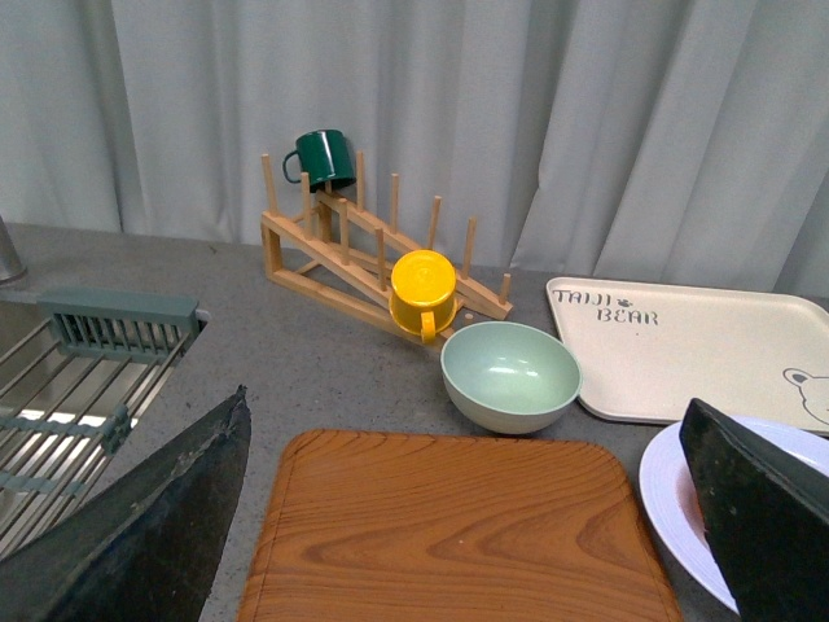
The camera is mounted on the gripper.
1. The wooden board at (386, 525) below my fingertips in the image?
yes
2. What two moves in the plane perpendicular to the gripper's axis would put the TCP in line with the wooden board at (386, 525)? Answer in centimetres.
left: 3 and down: 27
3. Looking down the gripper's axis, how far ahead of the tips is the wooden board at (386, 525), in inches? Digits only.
7
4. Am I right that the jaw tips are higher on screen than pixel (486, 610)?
yes
